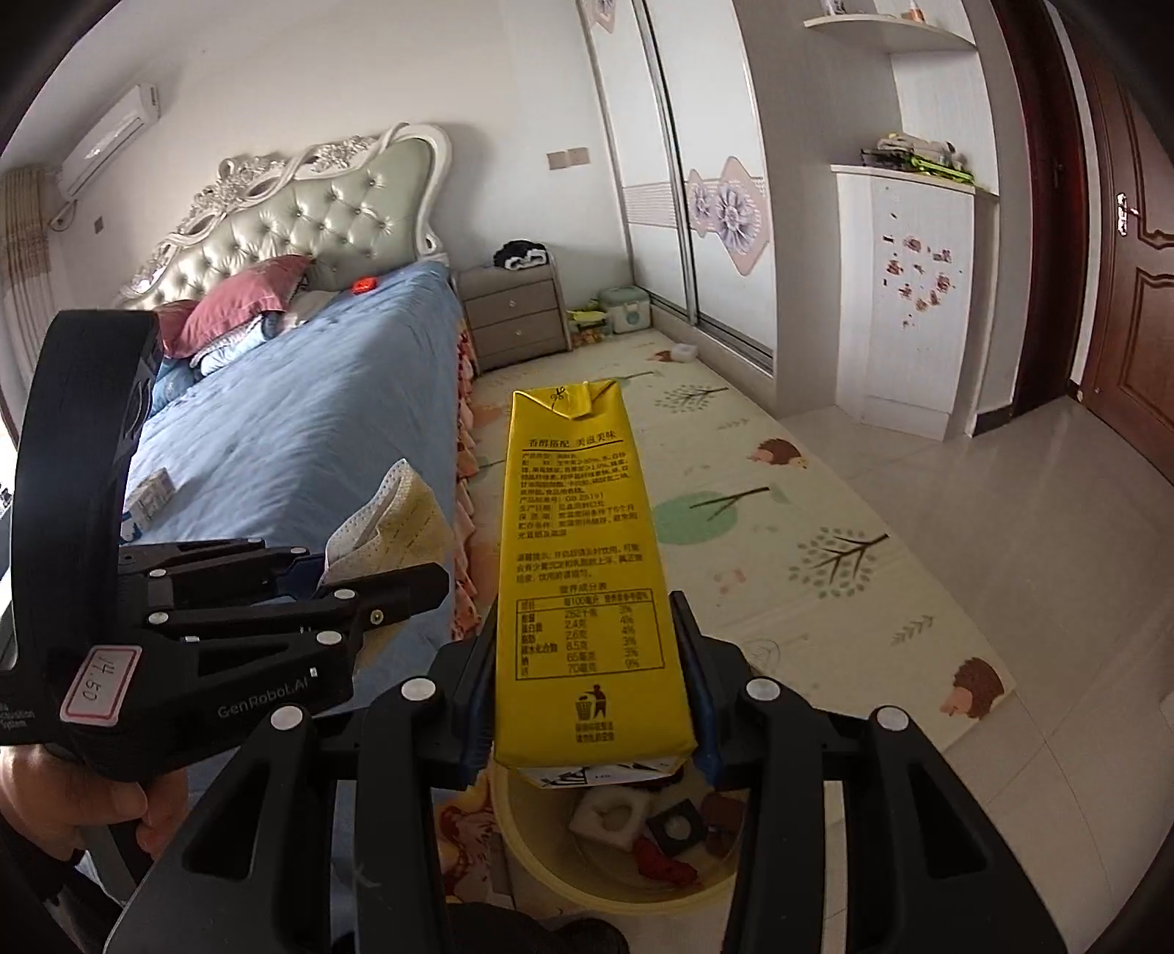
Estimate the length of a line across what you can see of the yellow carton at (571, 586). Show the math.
Actual size ≈ 3.6 cm
Edge pixels: (499, 596), (662, 574)
Size in the image = √((662 - 499)² + (596 - 574)²) = 164 px
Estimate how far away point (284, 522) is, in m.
0.304
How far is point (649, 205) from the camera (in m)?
1.589
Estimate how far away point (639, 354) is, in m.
1.746
